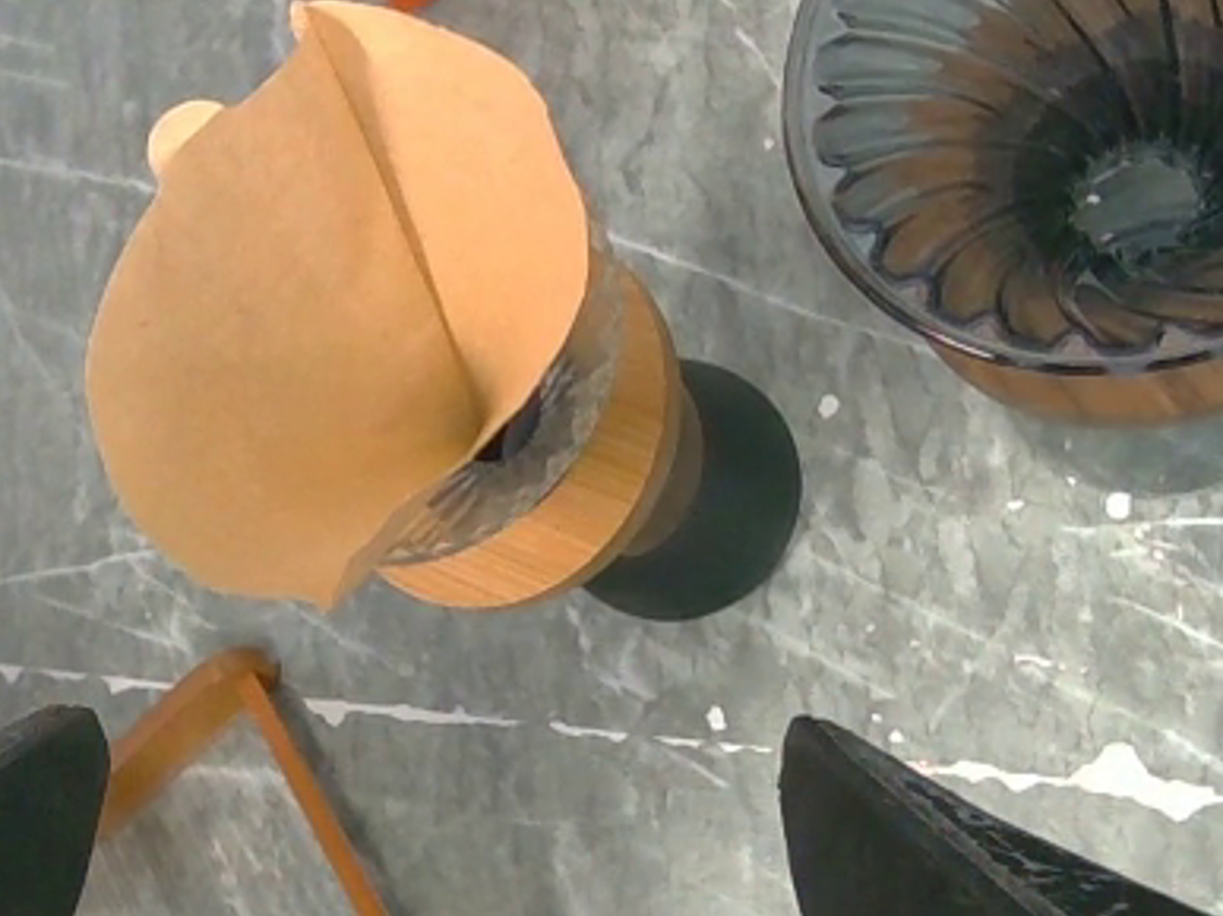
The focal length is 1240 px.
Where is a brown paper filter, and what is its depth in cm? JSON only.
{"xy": [352, 270], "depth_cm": 26.9}
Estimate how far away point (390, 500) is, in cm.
27.7
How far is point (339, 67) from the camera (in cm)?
23.9
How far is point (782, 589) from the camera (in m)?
0.418
